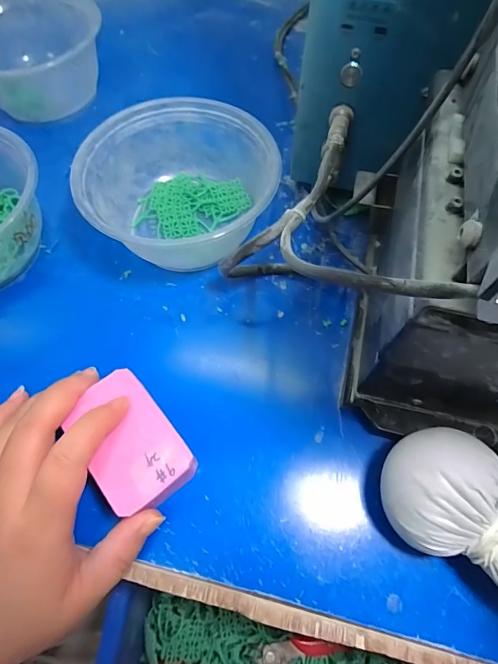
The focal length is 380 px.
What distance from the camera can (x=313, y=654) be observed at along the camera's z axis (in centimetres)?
29.1

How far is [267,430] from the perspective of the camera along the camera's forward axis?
0.235m

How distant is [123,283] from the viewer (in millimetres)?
284

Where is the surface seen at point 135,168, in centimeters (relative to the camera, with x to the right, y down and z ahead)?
(-9.0, -12.8, 30.1)

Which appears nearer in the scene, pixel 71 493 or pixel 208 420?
pixel 71 493

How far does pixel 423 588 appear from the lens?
0.199 meters

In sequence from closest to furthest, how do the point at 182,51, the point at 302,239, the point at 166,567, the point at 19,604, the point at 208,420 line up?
the point at 19,604 → the point at 166,567 → the point at 208,420 → the point at 302,239 → the point at 182,51

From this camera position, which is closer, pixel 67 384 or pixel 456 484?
pixel 456 484

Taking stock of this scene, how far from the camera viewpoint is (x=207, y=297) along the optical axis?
27.7cm

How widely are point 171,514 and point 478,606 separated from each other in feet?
0.542

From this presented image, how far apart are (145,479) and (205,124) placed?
252mm

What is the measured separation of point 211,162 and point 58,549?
0.281 m

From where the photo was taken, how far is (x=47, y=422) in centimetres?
19.5

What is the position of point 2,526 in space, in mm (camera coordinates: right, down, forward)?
(-113, 89, 175)

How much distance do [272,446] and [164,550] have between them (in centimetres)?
8.1

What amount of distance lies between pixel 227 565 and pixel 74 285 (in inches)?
8.42

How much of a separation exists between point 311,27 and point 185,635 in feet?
1.350

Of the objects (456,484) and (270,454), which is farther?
(270,454)

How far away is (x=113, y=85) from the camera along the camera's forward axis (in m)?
0.388

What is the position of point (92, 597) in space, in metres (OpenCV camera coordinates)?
(-0.075, 0.128, 0.184)

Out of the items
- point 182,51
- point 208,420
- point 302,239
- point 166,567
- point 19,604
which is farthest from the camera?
point 182,51

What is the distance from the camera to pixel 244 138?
11.13 inches

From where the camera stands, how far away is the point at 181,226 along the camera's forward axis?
288mm
